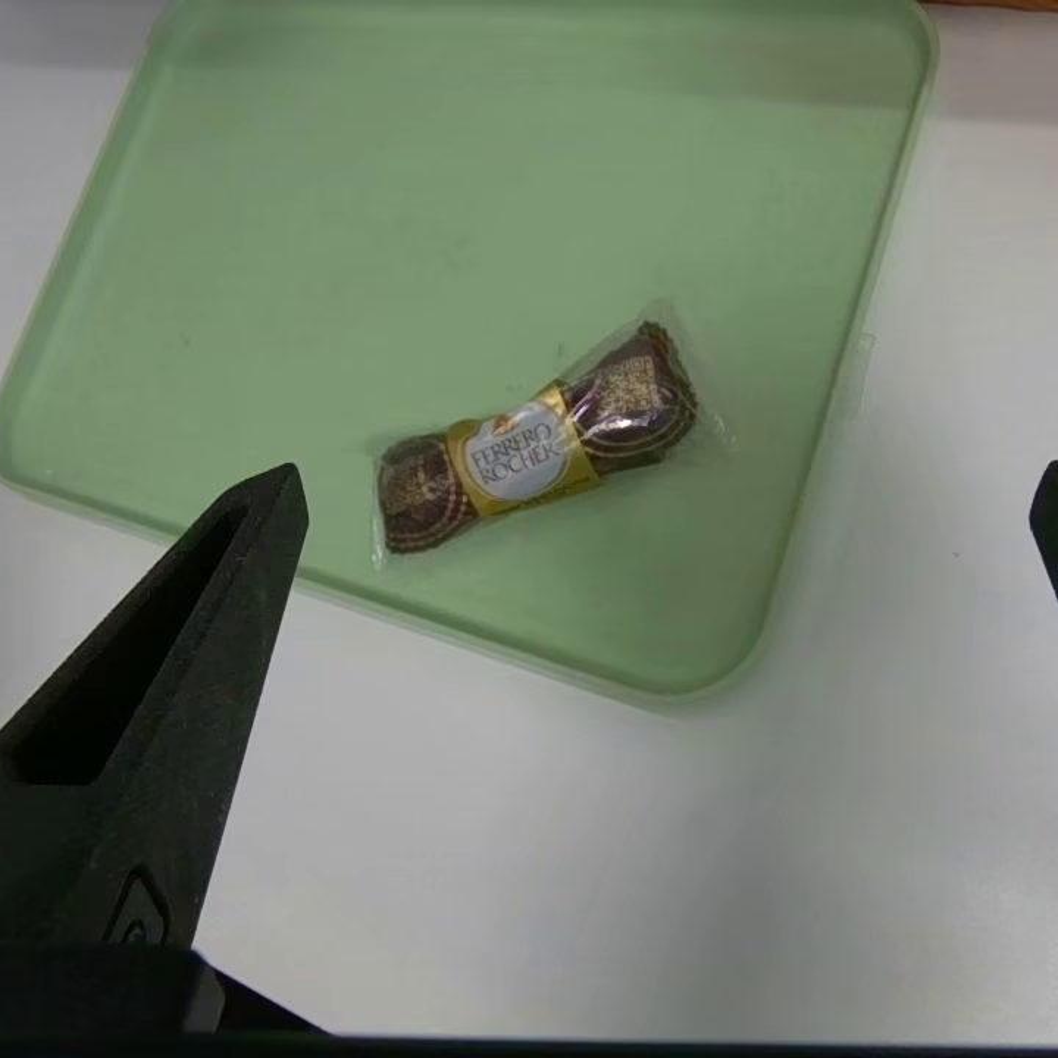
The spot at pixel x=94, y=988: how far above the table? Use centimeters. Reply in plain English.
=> Relative to the table, the height of the spot at pixel x=94, y=988 is 26.2 centimetres.
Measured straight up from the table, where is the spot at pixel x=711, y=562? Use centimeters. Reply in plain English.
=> The spot at pixel x=711, y=562 is 0.0 centimetres above the table.
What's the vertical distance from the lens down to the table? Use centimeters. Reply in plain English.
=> The lens's height over the table is 30.9 centimetres.
